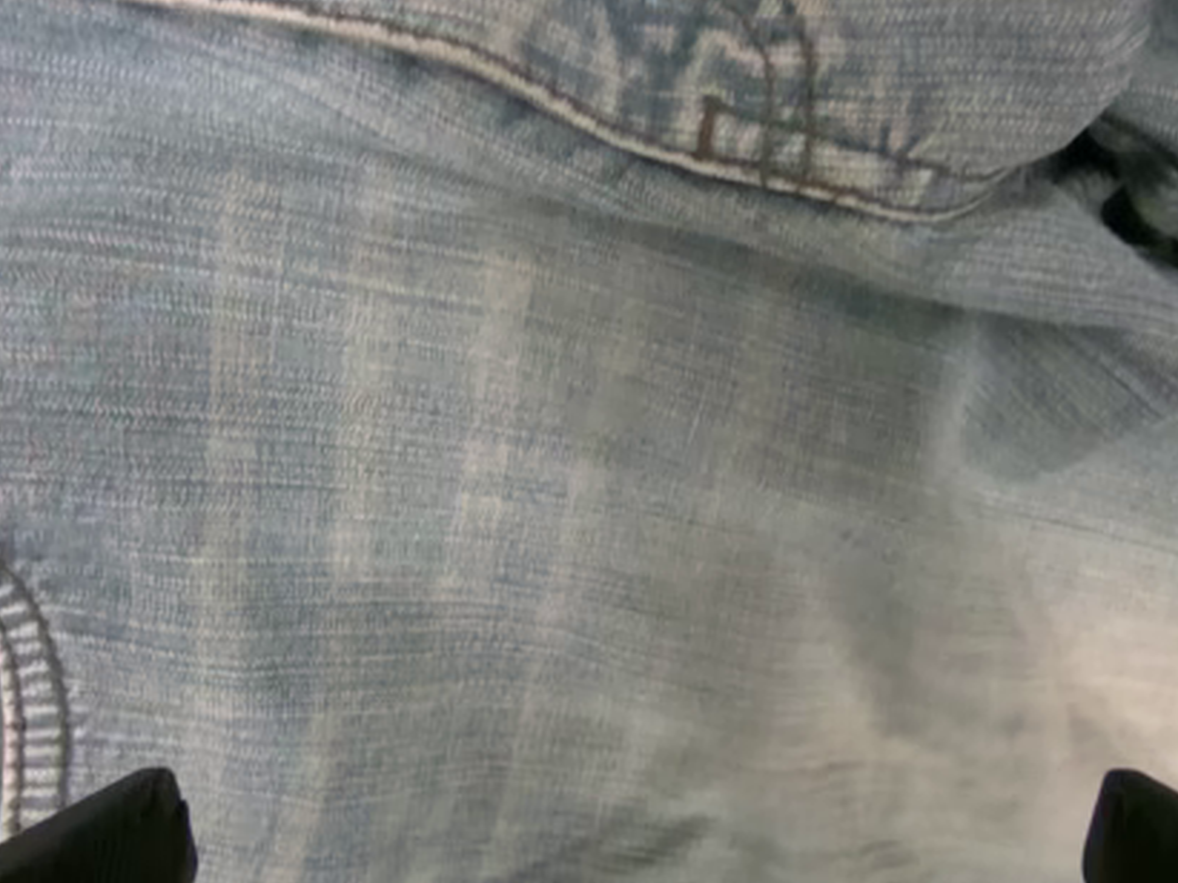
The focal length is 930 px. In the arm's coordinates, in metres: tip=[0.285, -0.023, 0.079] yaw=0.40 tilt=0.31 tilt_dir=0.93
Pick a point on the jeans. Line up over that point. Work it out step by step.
Jeans: at (649, 425)
Going straight down, the gripper lands at: (515, 522)
Offset right in the picture ≈ 0.026 m
Offset up in the picture ≈ 0.017 m
Picture right, in the arm's axes = (cos(yaw), sin(yaw)) = (cos(0.40), sin(0.40)) = (0.921, 0.389)
Picture up, in the arm's axes = (-sin(yaw), cos(yaw)) = (-0.389, 0.921)
Move = offset right × picture right + offset up × picture up = 0.026 × (0.921, 0.389) + 0.017 × (-0.389, 0.921) = (0.017, 0.026) m
New position = tip + move = (0.285, -0.023) + (0.017, 0.026) = (0.302, 0.003) m
Length of the move = √(0.017² + 0.026²) = 0.031 m
Lined up before moving (within 0.02 m)? 0.031 ≥ 0.02, so no
